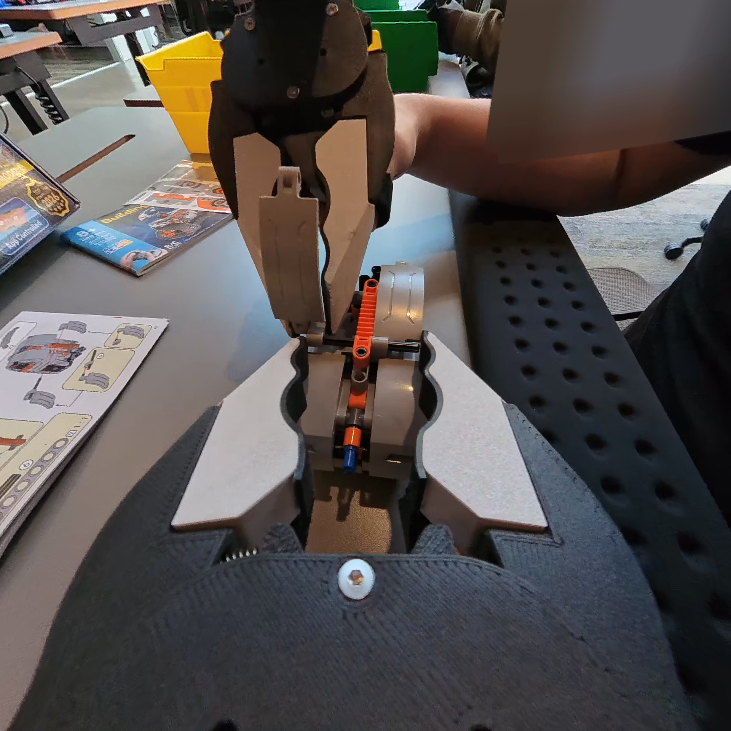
the spot at (628, 182) distance from viewpoint ... 10.4 in
the spot at (446, 150) depth from viewpoint ... 9.4 in
the spot at (697, 330)/the spot at (289, 452) farther from lens ... the spot at (697, 330)
the spot at (398, 426) depth ... 5.2 in
depth to the spot at (122, 403) ... 7.8 in
camera range to the spot at (204, 59) ... 14.2 in
